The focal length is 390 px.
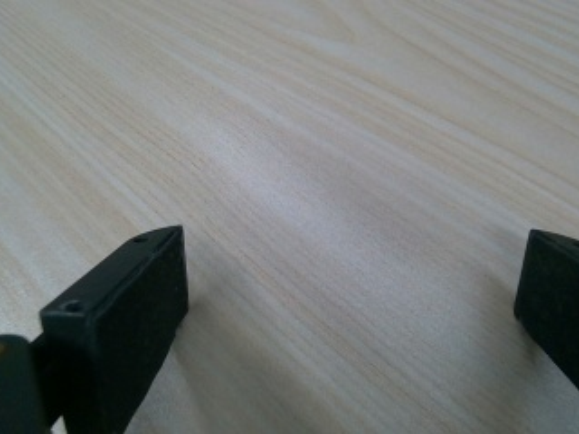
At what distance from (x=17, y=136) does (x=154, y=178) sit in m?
0.051

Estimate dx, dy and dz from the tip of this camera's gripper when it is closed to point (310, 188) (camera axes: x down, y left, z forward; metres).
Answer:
(-0.015, 0.009, 0.007)

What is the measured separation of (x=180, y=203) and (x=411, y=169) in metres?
0.071

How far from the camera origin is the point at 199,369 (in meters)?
0.096

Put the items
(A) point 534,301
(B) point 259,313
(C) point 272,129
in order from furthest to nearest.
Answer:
(C) point 272,129, (B) point 259,313, (A) point 534,301

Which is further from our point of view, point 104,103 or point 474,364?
point 104,103

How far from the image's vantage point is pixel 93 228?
115 millimetres

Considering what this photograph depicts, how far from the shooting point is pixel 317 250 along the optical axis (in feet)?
0.359

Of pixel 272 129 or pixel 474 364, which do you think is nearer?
pixel 474 364

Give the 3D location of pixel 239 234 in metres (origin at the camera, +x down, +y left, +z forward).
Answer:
(0.005, 0.014, 0.113)

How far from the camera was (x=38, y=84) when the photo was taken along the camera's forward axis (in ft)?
0.474

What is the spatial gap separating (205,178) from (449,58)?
0.328 ft

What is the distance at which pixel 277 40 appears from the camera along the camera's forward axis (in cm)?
15.1

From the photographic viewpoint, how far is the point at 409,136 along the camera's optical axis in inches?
4.99

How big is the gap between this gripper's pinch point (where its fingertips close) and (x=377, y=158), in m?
0.030

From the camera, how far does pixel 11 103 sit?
140mm

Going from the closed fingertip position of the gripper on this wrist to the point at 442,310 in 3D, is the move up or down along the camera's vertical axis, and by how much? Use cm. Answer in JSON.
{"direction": "down", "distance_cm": 1.8}

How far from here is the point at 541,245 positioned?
0.078 metres

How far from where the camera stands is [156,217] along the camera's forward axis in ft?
0.382

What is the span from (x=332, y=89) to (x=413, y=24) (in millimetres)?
49

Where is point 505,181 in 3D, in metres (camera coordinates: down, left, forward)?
(-0.011, -0.067, 0.117)

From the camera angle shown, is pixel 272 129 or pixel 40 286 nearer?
pixel 40 286

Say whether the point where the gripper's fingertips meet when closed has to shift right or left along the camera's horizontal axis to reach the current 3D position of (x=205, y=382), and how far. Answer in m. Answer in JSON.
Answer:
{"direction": "left", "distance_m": 0.035}

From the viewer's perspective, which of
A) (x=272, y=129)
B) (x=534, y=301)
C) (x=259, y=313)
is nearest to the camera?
(x=534, y=301)

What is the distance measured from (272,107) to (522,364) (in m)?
0.105

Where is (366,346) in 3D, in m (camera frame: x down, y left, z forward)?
(0.032, -0.019, 0.097)
